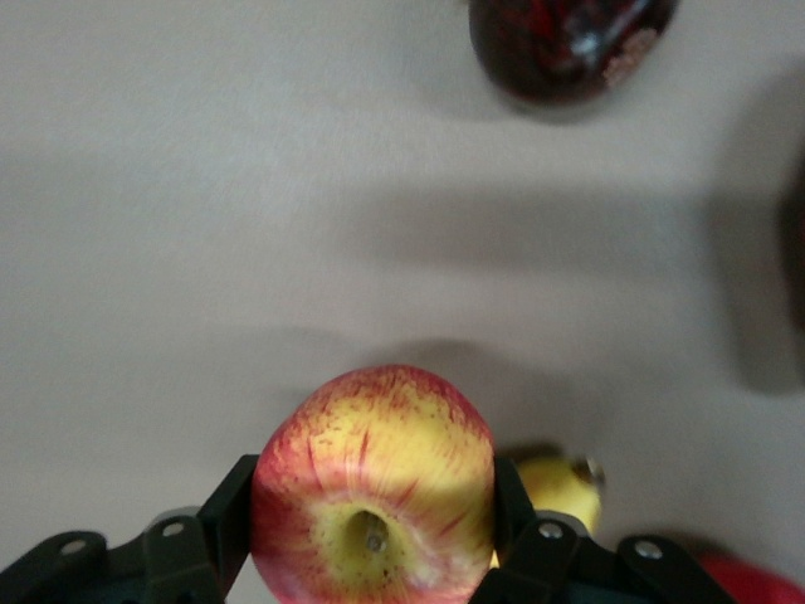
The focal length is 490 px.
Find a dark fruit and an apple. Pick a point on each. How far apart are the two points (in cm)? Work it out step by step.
Dark fruit: at (549, 50), depth: about 13.4 cm
Apple: at (372, 483), depth: about 12.0 cm
Gap across the image: about 12.4 cm
Depth gap = 13.4 - 12.0 = 1.4 cm
Distance = sqrt(gap across the image^2 + depth gap^2) = sqrt(12.4^2 + 1.4^2) = 12.5 cm
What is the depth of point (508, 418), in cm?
20.8
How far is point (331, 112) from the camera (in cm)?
18.7
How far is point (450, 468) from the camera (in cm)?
12.3
